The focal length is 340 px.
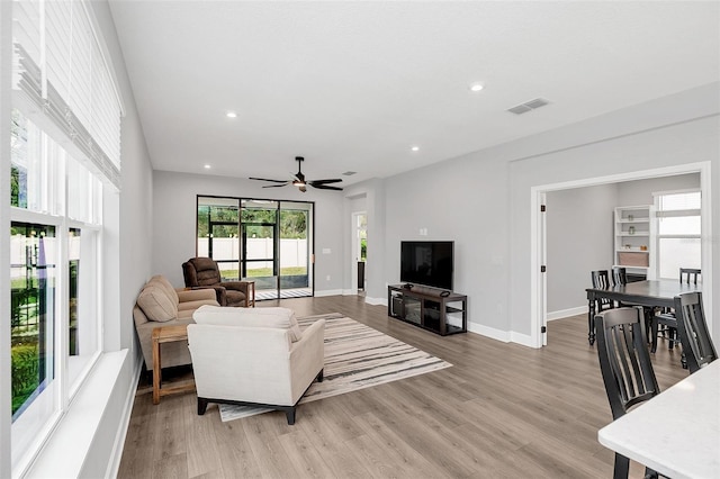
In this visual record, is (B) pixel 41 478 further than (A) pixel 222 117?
No

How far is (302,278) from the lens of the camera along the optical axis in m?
8.45

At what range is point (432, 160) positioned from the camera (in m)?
5.79

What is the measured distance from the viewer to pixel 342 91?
3.09 metres

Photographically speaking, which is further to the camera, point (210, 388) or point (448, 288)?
point (448, 288)

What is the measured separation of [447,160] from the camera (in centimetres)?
575

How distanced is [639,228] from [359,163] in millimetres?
6016

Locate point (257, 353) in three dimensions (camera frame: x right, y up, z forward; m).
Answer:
(-0.76, -0.84, 2.48)

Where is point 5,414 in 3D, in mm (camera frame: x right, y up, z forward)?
(-839, -413, 794)

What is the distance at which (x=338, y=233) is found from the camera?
8.73 metres

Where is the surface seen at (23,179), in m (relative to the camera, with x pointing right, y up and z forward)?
(-1.15, 0.21, 1.15)

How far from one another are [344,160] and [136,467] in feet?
15.3

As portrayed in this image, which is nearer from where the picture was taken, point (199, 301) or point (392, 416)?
point (392, 416)

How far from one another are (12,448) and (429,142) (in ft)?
15.3

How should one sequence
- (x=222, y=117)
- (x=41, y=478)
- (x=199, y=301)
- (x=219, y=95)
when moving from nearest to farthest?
(x=41, y=478) < (x=219, y=95) < (x=222, y=117) < (x=199, y=301)

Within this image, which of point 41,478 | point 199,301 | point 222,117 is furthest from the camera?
point 199,301

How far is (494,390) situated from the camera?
125 inches

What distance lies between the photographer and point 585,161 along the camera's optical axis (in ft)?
12.9

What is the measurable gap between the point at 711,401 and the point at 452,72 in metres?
2.54

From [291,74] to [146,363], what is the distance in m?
2.96

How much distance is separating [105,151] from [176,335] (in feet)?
5.55

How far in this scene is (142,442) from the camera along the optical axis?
2338 mm

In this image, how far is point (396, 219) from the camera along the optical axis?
23.0ft
